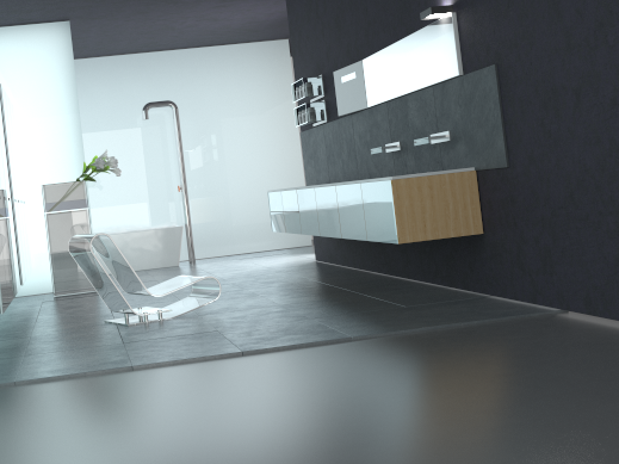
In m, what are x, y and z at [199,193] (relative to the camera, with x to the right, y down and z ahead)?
(-1.96, -0.68, 18.76)

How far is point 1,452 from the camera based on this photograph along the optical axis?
198 inches

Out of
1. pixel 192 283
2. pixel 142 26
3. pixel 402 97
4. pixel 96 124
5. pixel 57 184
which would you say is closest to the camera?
pixel 192 283

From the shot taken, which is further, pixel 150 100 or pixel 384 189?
pixel 150 100

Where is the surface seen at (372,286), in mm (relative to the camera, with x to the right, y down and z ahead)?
(628, 548, 10835)

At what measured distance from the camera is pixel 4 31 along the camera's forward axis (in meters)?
14.3

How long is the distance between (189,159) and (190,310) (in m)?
9.11

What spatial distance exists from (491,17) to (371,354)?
302cm

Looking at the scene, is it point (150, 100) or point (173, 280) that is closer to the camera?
point (173, 280)

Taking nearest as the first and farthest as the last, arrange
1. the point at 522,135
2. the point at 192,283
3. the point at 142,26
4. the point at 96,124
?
the point at 522,135 < the point at 192,283 < the point at 142,26 < the point at 96,124

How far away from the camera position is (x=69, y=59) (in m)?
14.5

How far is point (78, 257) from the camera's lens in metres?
9.81

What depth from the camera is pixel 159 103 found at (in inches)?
702

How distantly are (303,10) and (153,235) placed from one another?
5.11 meters

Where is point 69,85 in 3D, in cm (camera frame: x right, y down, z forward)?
(-335, -205, 1449)

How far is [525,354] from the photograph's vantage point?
6.29 metres

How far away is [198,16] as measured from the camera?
1555 cm

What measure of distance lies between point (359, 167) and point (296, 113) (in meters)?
2.23

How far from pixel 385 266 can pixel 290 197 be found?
162 cm

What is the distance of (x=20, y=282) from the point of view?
11385mm

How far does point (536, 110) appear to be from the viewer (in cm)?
776

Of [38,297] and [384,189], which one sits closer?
[384,189]

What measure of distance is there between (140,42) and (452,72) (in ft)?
30.6
